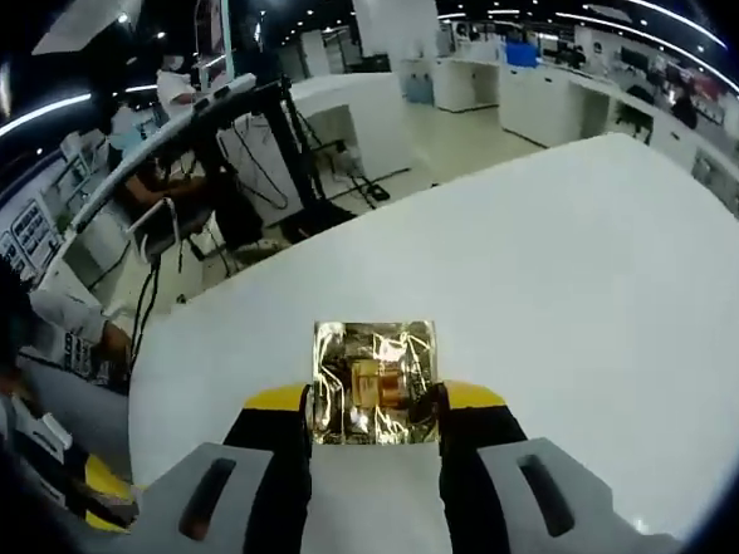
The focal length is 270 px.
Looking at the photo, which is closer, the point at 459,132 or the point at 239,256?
the point at 239,256

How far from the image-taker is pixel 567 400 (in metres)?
0.128

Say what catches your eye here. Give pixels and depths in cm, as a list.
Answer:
- crinkled gold foil packet (375, 381): 12.1 cm
- white counter (573, 300): 17.4 cm

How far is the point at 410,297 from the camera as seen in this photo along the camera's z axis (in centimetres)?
21.7

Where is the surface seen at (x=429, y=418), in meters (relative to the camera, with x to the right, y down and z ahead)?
(0.027, 0.066, 0.108)

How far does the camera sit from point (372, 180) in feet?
6.071

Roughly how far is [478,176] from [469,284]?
18.8cm

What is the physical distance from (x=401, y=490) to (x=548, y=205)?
31.9 centimetres

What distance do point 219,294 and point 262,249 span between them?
51.07 inches

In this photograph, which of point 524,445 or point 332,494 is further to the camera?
point 332,494

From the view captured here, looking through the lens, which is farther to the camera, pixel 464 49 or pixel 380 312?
pixel 464 49

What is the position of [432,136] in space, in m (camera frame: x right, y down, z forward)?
(0.622, -1.387, 2.307)

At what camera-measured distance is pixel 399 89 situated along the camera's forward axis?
1.438 m

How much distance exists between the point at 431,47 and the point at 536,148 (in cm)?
214.2

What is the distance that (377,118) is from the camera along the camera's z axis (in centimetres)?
153.9

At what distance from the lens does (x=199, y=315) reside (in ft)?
0.819

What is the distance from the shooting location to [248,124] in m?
1.175

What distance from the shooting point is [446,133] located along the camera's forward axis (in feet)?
7.547
